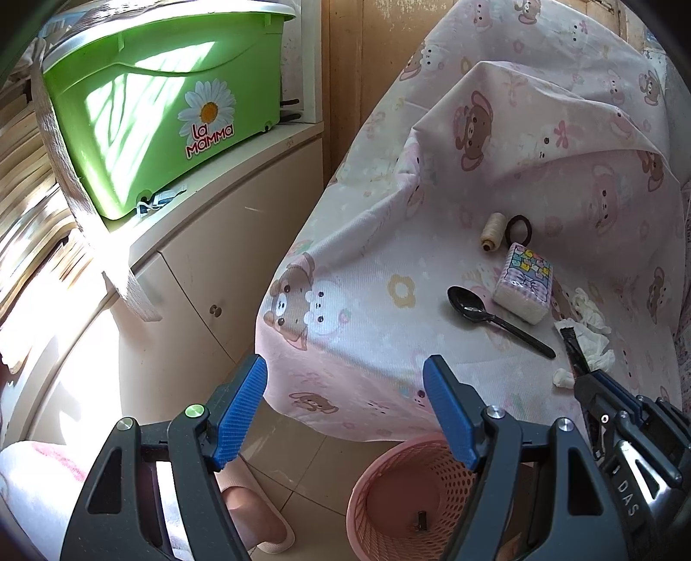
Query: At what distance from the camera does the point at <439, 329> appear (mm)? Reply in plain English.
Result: The point at <439, 329> is at a depth of 196 mm.
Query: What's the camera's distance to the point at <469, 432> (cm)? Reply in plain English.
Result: The z-distance from the camera to the point at <469, 432> is 6 cm.
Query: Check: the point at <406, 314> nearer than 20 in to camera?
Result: Yep
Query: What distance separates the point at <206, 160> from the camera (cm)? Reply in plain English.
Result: Measured from the camera, the point at <206, 160> is 37 cm away.
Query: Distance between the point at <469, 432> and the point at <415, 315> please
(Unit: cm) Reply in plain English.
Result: The distance separating the point at <469, 432> and the point at <415, 315> is roughly 14 cm.
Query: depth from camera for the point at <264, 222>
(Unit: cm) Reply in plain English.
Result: In camera coordinates, the point at <264, 222> has a depth of 48 cm.
